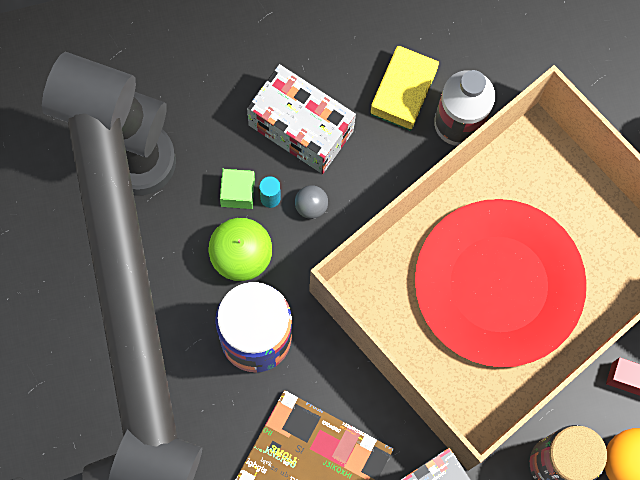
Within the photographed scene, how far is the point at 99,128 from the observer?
1419 millimetres

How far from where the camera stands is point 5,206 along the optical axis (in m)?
1.794

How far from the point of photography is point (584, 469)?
158.9cm

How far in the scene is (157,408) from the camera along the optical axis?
4.606 ft

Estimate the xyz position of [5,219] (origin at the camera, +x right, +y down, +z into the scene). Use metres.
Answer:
(-0.404, -0.026, 1.790)

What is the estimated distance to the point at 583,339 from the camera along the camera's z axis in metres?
1.764

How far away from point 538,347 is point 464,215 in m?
0.192

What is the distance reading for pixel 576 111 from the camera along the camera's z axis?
1.755 m

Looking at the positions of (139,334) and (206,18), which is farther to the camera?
(206,18)

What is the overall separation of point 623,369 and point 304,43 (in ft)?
1.948

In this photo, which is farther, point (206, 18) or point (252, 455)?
point (206, 18)

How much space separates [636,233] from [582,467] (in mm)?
357

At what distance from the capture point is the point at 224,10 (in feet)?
6.119

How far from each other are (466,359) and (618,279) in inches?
8.79

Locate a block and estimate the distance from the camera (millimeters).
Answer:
(237, 188), 1764 millimeters

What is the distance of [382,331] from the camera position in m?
1.762

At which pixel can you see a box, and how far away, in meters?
(301, 118), 1.756 meters

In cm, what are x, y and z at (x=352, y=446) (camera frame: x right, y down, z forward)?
(4.0, 25.4, 171.6)

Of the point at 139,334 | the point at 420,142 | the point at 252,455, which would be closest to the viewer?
the point at 139,334
